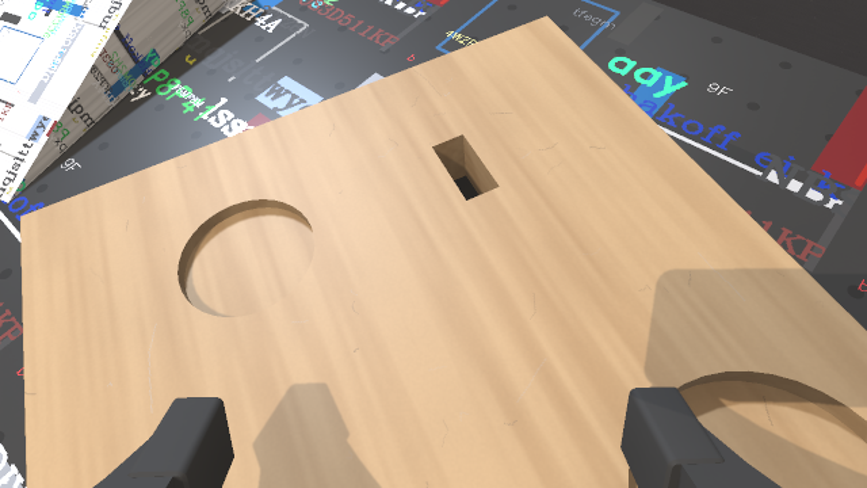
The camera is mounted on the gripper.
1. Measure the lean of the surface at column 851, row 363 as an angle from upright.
90°.
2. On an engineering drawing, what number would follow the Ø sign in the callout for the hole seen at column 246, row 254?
36 mm.
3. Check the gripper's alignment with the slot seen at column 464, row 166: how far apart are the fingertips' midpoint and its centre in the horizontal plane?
75 mm.
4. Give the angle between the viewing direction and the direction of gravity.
34°.
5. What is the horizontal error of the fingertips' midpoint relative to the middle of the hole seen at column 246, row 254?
69 mm.
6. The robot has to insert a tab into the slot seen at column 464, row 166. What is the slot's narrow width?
10 mm.
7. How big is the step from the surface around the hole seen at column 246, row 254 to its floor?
4 mm.
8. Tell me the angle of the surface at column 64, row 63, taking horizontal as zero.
18°.
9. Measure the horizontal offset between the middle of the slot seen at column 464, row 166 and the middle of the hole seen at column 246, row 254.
63 mm.
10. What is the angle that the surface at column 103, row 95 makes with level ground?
90°.
